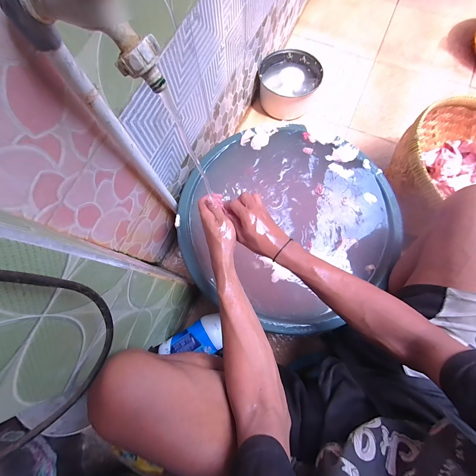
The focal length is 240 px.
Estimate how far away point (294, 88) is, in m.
0.860
